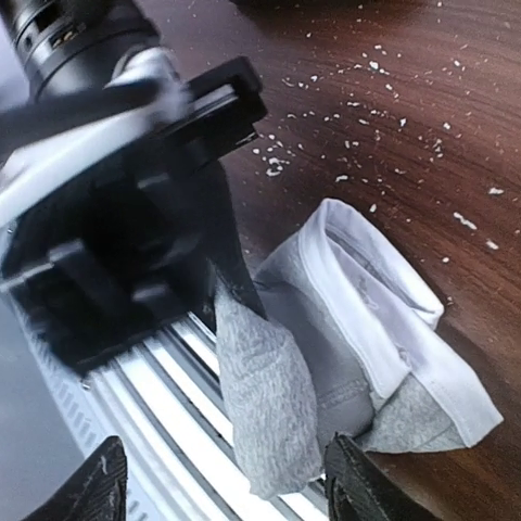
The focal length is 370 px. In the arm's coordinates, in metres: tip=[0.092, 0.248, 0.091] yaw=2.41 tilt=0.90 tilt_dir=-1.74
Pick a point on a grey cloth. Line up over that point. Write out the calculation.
Grey cloth: at (266, 384)
Where the gripper would land: (280, 436)
Error right in the image ≈ -0.007 m
Error up in the image ≈ 0.020 m
Image right, in the arm's axes = (cos(yaw), sin(yaw)) = (cos(2.41), sin(2.41)) = (-0.744, 0.668)
Image up, in the arm's axes = (-sin(yaw), cos(yaw)) = (-0.668, -0.744)
Move = error right · image right + error up · image up = -0.007 · (-0.744, 0.668) + 0.020 · (-0.668, -0.744) = (-0.008, -0.020) m
New position = tip + move = (0.092, 0.248) + (-0.008, -0.020) = (0.084, 0.228) m
Length of the move = √((-0.008)² + (-0.020)²) = 0.022 m
Lined up before the move (within 0.02 m)? 0.022 ≥ 0.02, so no
